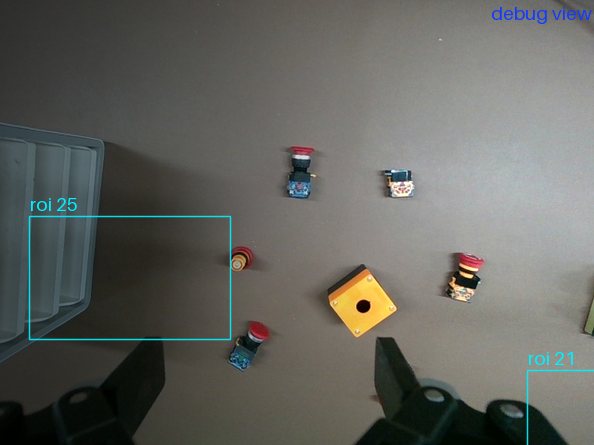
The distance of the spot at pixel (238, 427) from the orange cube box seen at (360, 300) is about 342 millimeters.
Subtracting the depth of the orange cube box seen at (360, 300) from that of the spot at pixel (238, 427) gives 104 millimeters.
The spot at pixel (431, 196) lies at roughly 581 millimeters from the camera.
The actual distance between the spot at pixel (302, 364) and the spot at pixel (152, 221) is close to 354 millimeters.
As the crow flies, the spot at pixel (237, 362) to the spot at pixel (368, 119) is 448 millimeters.
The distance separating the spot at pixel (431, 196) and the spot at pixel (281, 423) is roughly 479 millimeters.
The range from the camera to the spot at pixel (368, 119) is 564 millimeters.
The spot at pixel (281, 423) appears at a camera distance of 648 millimeters.
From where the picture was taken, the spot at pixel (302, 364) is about 629 millimeters away.
